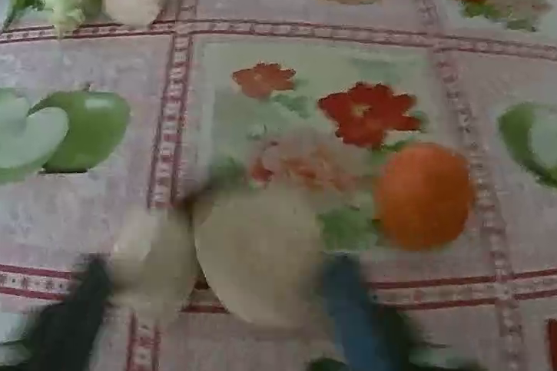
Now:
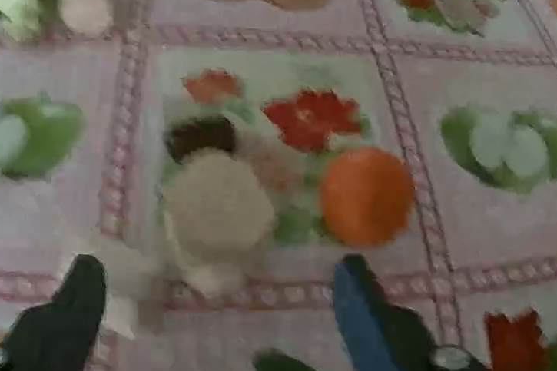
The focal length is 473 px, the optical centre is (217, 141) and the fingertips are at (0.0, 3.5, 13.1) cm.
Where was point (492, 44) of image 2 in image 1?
[547, 40]
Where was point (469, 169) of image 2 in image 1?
[528, 168]
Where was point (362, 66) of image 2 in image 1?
[418, 61]
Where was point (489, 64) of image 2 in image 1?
[544, 61]
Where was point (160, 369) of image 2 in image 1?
out of view
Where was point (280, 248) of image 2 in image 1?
[336, 251]
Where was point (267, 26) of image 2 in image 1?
[320, 19]
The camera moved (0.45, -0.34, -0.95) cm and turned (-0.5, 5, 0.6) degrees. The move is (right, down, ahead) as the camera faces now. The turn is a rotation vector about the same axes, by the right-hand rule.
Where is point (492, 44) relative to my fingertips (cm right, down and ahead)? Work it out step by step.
Same point in image 1: (547, 40)
Lens distortion: too large to triangulate
Depth by eye ≈ 23.2 cm
Right of the camera ≈ 15.7 cm
Down from the camera ≈ -5.5 cm
From the fingertips = (right, down, depth) - fingertips = (15.7, -5.5, 23.2) - (0.0, 3.5, 13.1) = (15.7, -9.0, 10.1) cm
Would closing now pinch that exact spot? no
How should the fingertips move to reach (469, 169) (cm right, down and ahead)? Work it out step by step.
Same point in image 1: (528, 168)
Lens distortion: too large to triangulate
Depth by eye ≈ 18.6 cm
Right of the camera ≈ 11.0 cm
Down from the camera ≈ 1.2 cm
From the fingertips = (right, down, depth) - fingertips = (11.0, 1.2, 18.6) - (0.0, 3.5, 13.1) = (11.0, -2.3, 5.5) cm
Would closing now pinch that exact spot? no
